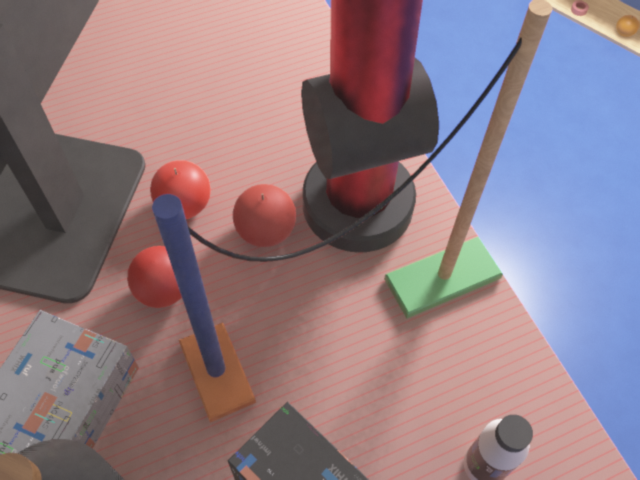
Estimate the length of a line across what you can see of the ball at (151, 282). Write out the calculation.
True size: about 6.3 cm
Edges: (141, 251), (160, 307)
Size in the image = sqrt((160 - 141)^2 + (307 - 251)^2) = 59 px
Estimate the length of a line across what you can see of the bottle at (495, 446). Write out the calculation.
True size: about 4.2 cm
Edges: (481, 432), (516, 467)
Size in the image = sqrt((516 - 481)^2 + (467 - 432)^2) = 49 px
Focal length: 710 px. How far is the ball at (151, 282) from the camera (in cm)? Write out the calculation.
Depth = focal length * true size / size in the image = 710 * 6.3 / 59 = 75.8 cm
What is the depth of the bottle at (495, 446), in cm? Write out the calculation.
Depth = focal length * true size / size in the image = 710 * 4.2 / 49 = 60.9 cm
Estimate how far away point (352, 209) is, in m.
0.812
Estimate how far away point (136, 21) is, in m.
1.031
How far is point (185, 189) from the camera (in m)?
0.811
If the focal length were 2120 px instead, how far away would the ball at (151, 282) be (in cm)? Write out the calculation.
Depth = focal length * true size / size in the image = 2120 * 6.3 / 59 = 226.4 cm
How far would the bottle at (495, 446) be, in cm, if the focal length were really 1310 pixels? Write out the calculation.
Depth = focal length * true size / size in the image = 1310 * 4.2 / 49 = 112.3 cm
